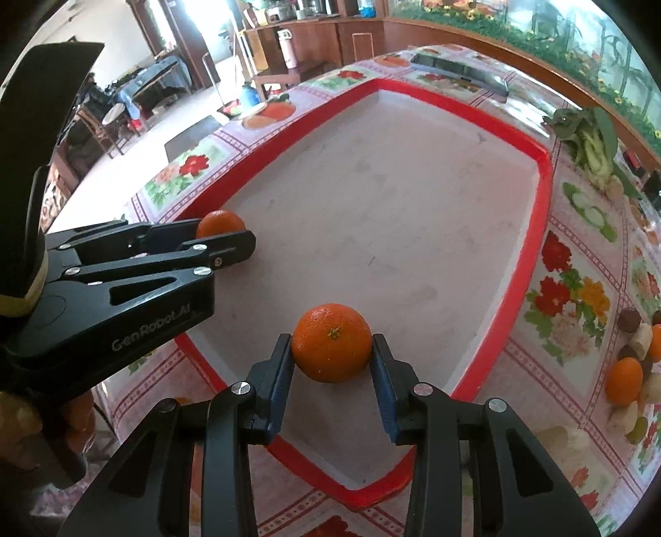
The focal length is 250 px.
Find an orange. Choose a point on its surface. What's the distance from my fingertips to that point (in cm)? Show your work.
Where the fingertips would meet: at (331, 344), depth ≈ 12.9 cm
Orange: at (331, 340), depth ≈ 9.8 cm
Forward = object depth - fingertip depth = 9.8 - 12.9 = -3.1 cm
Right of the fingertips ≈ 0.0 cm
Down from the fingertips ≈ -1.1 cm
Distance = √(forward² + right² + down²) = √((-3.1)² + 0.0² + (-1.1)²) = 3.3 cm
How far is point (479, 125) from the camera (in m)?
0.183
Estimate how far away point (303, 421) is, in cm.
11.6
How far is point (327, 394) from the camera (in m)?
0.121
